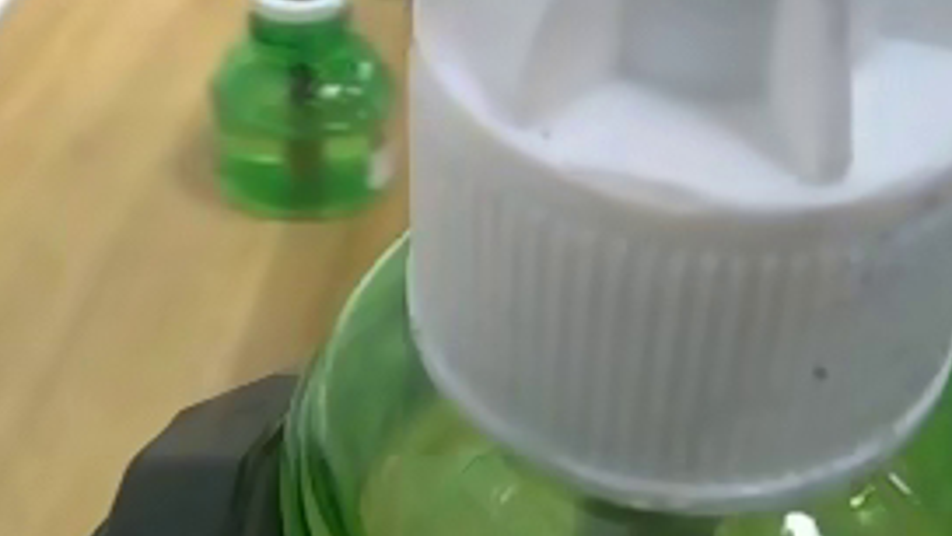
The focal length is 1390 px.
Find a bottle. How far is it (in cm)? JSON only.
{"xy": [299, 92], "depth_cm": 31.9}
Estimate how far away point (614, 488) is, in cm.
6.3
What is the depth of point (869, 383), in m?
0.060
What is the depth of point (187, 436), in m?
0.079
